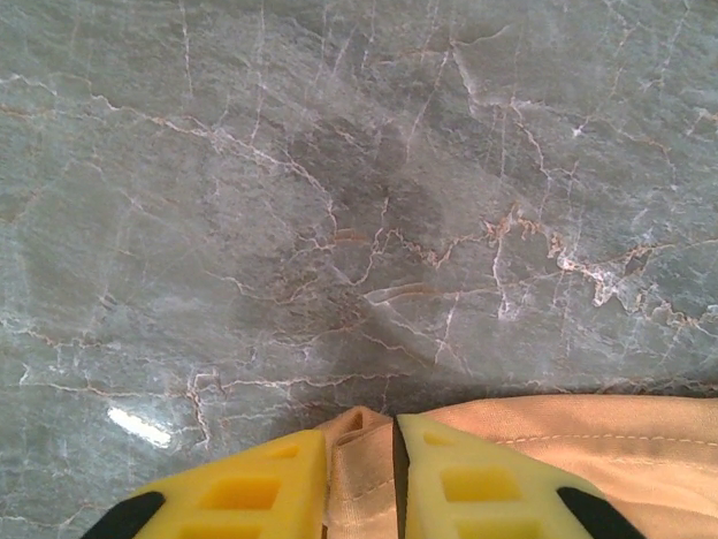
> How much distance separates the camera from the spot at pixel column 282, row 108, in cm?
About 10.3 cm from the camera.
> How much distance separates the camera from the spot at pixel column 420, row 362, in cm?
About 11.8 cm from the camera.
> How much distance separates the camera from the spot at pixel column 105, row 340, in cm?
About 11.3 cm from the camera.
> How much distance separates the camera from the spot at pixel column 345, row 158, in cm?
About 10.6 cm from the camera.
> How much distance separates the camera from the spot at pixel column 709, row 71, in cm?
About 10.5 cm from the camera.
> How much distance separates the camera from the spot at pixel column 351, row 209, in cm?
About 10.9 cm from the camera.
